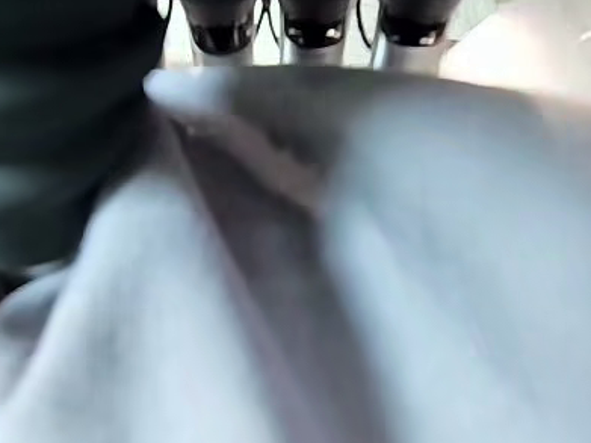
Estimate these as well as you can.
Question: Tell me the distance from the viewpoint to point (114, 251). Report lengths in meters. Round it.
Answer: About 0.10 m.

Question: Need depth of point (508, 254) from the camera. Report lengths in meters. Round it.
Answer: About 0.10 m.

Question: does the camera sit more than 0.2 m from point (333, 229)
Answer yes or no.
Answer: No.

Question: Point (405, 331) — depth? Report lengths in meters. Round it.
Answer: About 0.10 m.

